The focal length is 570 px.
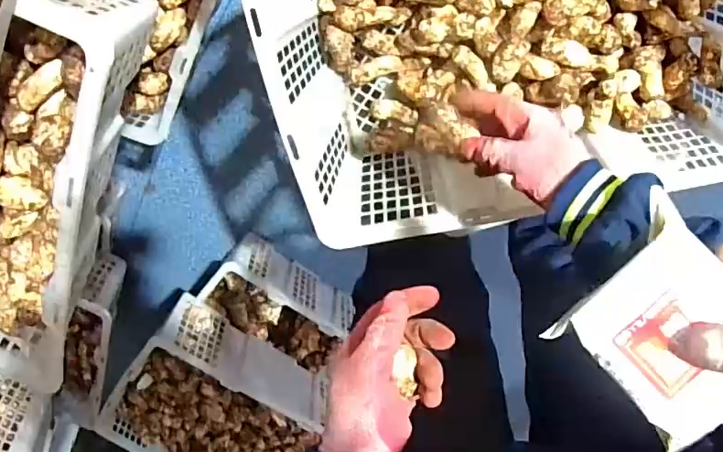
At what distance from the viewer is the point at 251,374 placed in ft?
3.21

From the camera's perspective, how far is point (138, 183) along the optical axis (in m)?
1.05

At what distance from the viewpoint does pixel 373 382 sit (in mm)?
360

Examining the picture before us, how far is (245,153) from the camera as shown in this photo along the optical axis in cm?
104.8

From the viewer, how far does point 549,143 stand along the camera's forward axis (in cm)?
39.9

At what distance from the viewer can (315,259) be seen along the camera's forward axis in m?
1.19

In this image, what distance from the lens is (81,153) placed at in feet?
1.09

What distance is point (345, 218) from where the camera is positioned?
0.56 meters

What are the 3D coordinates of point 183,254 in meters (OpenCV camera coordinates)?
(-0.374, 0.052, 1.140)

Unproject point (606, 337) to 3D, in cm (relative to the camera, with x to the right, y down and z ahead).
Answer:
(12.2, 5.5, 25.9)

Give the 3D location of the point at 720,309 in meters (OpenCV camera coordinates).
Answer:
(0.174, 0.038, 0.233)

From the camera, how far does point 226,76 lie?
957mm
